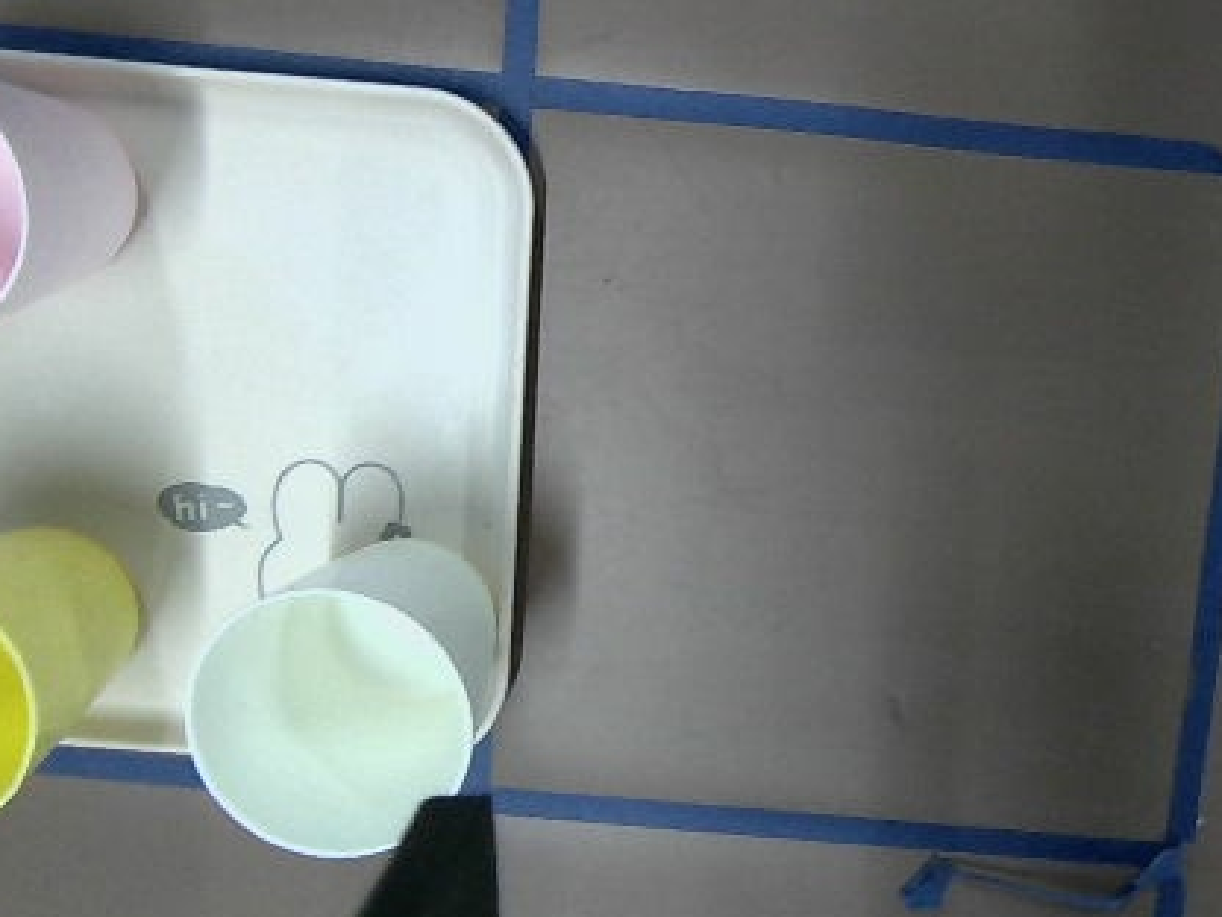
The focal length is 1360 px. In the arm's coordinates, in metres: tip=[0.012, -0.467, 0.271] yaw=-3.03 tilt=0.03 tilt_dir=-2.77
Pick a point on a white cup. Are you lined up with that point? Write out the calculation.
White cup: pixel (336, 700)
Spot straight below the gripper: (837, 417)
Offset right in the image ~ -0.165 m
Offset up in the image ~ -0.089 m
Image right, in the arm's axes = (cos(yaw), sin(yaw)) = (cos(-3.03), sin(-3.03)) = (-0.994, -0.111)
Image up, in the arm's axes = (-sin(yaw), cos(yaw)) = (0.111, -0.994)
Move = offset right * image right + offset up * image up = -0.165 * (-0.994, -0.111) + (-0.089) * (0.111, -0.994) = (0.154, 0.107) m
New position = tip + move = (0.012, -0.467) + (0.154, 0.107) = (0.166, -0.360) m
Distance to move = sqrt(0.154**2 + 0.107**2) = 0.188 m
Lined up (within 0.02 m)? 0.188 >= 0.02, so no
